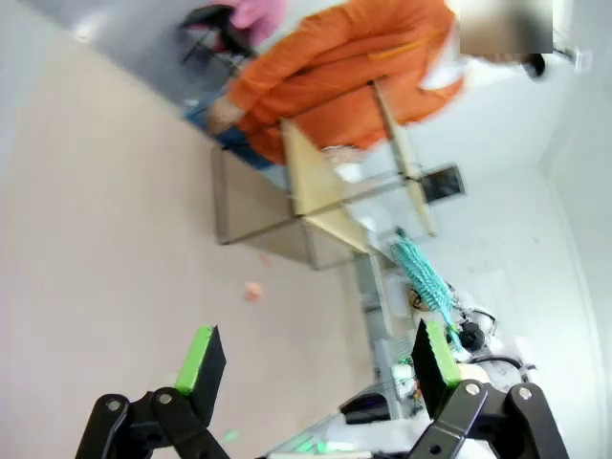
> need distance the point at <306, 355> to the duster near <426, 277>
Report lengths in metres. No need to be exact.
0.45 m.
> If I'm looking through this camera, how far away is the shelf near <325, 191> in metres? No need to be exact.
0.67 m.
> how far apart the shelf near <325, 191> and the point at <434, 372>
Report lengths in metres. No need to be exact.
0.58 m.
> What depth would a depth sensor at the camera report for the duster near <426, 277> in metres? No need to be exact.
0.99 m.
